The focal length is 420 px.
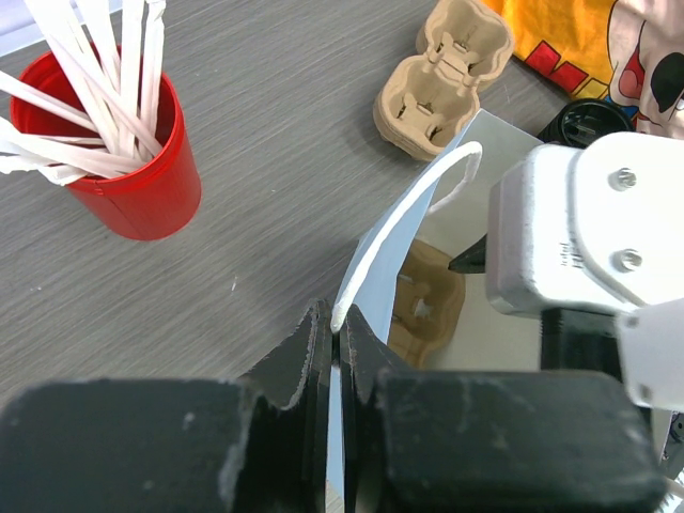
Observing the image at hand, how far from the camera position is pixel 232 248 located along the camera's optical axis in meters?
0.434

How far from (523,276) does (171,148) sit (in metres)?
0.267

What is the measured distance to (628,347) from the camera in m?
0.095

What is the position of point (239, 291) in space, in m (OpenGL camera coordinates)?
(-0.105, -0.033, -0.427)

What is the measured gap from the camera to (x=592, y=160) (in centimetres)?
9.8

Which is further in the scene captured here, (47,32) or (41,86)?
(41,86)

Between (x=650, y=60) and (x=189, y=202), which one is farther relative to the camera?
(x=650, y=60)

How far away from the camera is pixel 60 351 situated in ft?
1.246

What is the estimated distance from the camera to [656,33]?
0.470 m

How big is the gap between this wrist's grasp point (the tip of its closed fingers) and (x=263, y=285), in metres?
0.295

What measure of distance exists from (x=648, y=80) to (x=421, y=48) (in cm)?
28.4

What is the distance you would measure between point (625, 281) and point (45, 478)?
0.105m

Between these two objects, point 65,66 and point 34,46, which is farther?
point 34,46

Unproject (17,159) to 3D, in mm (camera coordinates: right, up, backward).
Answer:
(-179, 55, -229)

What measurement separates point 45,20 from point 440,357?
0.407m

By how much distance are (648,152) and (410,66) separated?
1.317 ft

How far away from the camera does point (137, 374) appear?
15.35 inches

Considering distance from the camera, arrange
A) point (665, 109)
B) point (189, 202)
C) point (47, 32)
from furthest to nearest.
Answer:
point (665, 109) → point (189, 202) → point (47, 32)

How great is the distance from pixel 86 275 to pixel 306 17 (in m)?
0.389

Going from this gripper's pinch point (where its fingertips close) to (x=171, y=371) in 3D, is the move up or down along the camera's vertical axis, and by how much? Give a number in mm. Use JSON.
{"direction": "down", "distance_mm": 89}

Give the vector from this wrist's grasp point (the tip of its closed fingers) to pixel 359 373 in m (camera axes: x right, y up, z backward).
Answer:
(0.007, -0.004, 0.066)

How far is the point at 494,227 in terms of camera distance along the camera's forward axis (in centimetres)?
11.5

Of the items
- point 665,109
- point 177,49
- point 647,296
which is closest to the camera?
point 647,296

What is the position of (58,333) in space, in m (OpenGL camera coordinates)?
(-0.262, -0.069, -0.382)

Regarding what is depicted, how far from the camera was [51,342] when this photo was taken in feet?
1.246

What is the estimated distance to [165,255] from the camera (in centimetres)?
41.8

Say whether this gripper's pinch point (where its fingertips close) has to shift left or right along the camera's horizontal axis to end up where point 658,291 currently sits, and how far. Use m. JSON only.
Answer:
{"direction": "right", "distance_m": 0.074}
